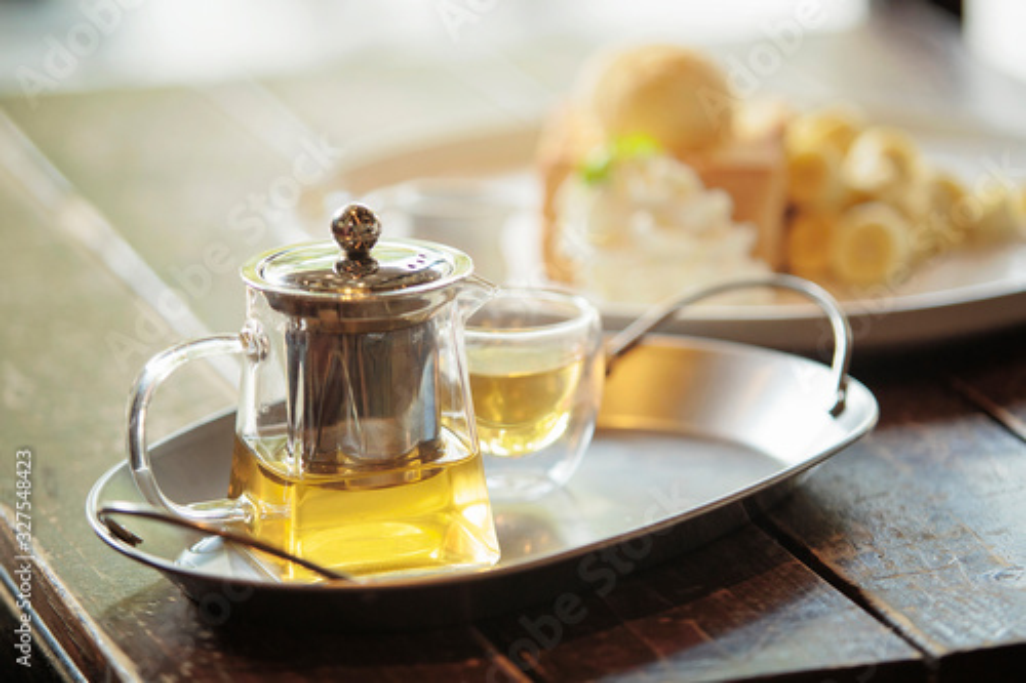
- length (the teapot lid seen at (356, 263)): 7.8 centimetres
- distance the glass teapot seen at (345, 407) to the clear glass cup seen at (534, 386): 10.9 centimetres
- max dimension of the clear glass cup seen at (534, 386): 8.1 centimetres
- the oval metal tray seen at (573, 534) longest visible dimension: 30.0 centimetres
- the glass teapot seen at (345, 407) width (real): 12.6 centimetres
